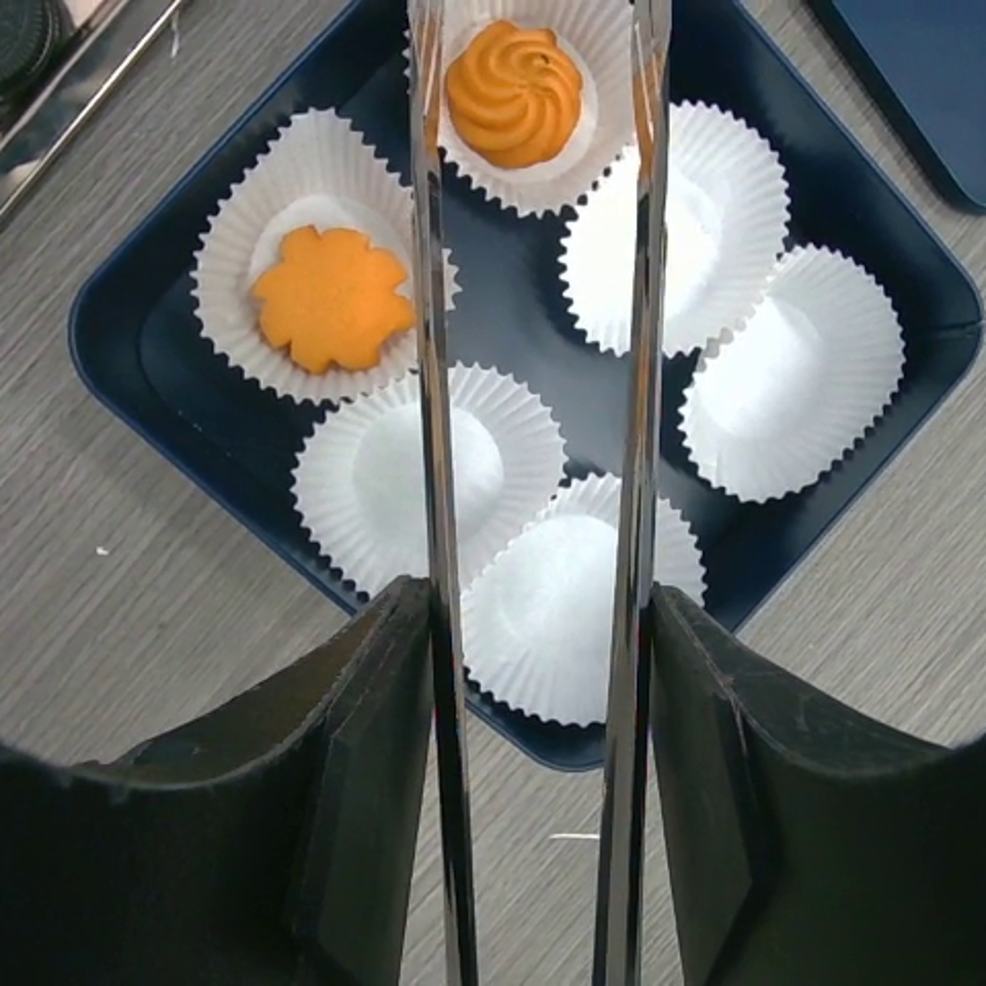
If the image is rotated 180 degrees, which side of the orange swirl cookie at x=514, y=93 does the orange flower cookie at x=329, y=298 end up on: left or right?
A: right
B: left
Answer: A: right
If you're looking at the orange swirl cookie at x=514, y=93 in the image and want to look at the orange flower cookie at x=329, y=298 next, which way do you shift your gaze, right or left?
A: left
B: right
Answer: A: left
